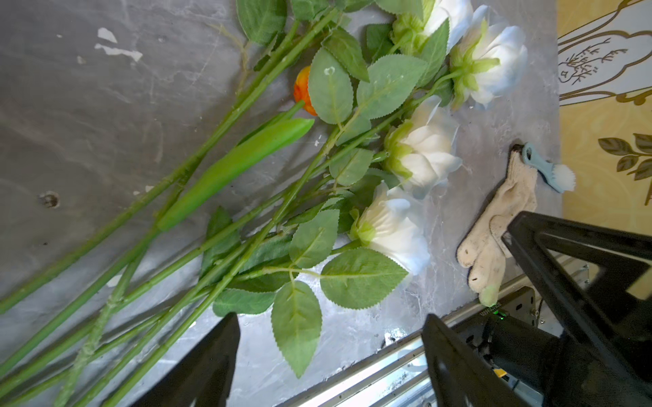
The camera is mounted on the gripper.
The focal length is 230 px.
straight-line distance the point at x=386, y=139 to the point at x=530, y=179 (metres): 0.28
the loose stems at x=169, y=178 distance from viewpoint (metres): 0.15
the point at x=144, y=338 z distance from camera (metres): 0.16
